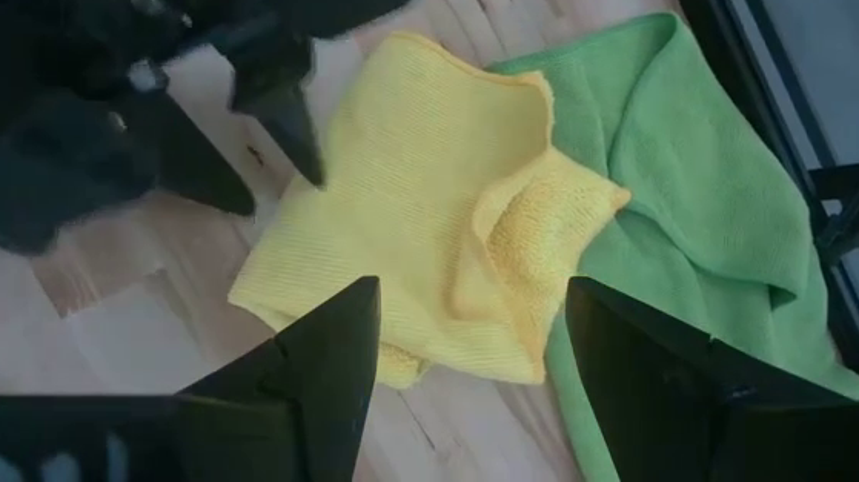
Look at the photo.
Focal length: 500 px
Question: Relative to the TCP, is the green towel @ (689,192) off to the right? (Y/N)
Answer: Y.

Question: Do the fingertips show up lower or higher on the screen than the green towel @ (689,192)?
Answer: Lower.

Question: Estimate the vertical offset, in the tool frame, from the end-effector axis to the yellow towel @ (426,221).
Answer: 3.4 cm down.

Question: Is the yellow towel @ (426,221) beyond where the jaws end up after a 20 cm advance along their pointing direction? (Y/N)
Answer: N.

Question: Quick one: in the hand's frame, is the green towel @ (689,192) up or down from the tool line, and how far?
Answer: 4.5 cm down.

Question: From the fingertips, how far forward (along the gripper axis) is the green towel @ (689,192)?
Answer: 20.4 cm.

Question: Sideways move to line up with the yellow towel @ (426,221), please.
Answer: 1.2 cm to the left.

